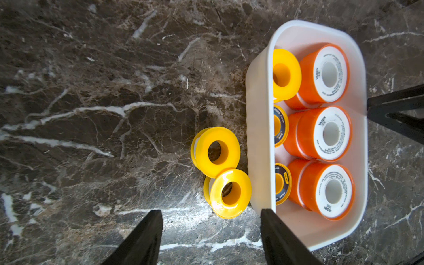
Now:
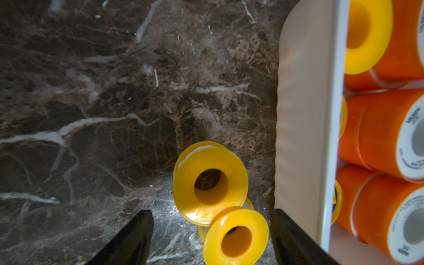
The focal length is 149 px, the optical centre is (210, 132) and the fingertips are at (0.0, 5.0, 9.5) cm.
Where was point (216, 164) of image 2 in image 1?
[222, 138]
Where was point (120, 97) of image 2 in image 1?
[164, 91]
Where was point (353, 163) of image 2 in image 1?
[297, 156]
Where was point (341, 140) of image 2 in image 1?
[287, 140]
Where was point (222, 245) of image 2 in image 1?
[222, 195]
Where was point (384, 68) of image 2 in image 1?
[306, 96]
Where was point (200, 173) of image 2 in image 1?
[212, 143]
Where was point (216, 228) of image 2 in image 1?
[219, 180]
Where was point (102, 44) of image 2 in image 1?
[158, 59]
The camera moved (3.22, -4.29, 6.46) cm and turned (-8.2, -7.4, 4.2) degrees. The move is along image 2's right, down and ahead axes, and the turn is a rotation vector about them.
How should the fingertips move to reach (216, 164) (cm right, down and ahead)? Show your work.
In image 1: (222, 138)
Lens distortion: small
Without the rotation = (222, 138) rotated by (8.2, 7.4, -4.2) degrees = (241, 115)
Parallax in y = 115 - 164 = -49 px
Pixels from centre = 115 - 132 = -17 px
Depth = (focal length * move down - pixels from centre * move ahead) / parallax = (149 * (-4.29) - (-17) * 6.46) / (-49) = (-639.21 - (-109.82)) / (-49) = -529.39 / (-49) = 10.8 cm
Right of the camera = (x - centre x) * depth / focal length = (216 - 210) * 10.8 / 149 = 0.4 cm
Down from the camera = (y - centre y) * depth / focal length = (164 - 132) * 10.8 / 149 = 2.3 cm
Offset = (right, down, depth) - fingertips = (0.4, 2.3, 10.8) - (0.0, 5.0, 9.5) = (0.4, -2.7, 1.3) cm
Between the fingers? no
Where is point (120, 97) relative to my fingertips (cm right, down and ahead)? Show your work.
In image 1: (164, 91)
Lens distortion: small
Without the rotation = (164, 91) rotated by (8.2, 7.4, -4.2) degrees = (179, 72)
Parallax in x = 179 - 120 = 59 px
Pixels from centre = 179 - 210 = -31 px
Depth = (focal length * move right - pixels from centre * move ahead) / parallax = (149 * 3.22 - (-31) * 6.46) / 59 = (479.78 - (-200.26)) / 59 = 680.04 / 59 = 11.5 cm
Right of the camera: about -7.0 cm
Down from the camera: about -2.5 cm
Offset = (right, down, depth) - fingertips = (-7.0, -2.5, 11.5) - (0.0, 5.0, 9.5) = (-7.0, -7.5, 2.0) cm
Between the fingers? no
